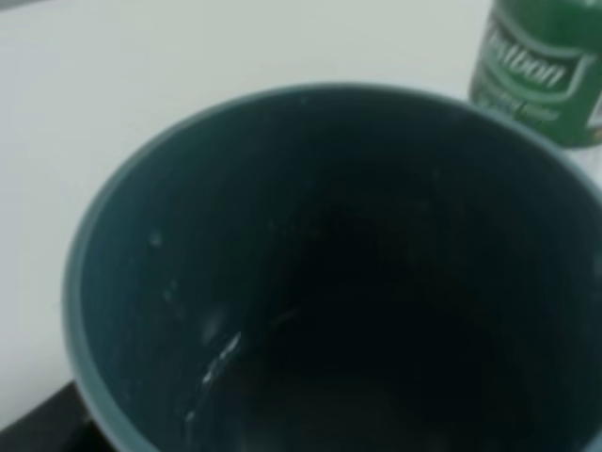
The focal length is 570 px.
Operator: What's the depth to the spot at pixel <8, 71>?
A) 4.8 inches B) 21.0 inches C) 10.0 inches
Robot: C
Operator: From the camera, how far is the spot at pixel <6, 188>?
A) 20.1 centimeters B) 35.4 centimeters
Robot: A
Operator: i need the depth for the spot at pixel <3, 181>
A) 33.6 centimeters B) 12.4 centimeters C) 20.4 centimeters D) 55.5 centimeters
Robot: C
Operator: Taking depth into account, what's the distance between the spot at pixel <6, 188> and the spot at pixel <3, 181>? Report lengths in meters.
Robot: 0.005 meters
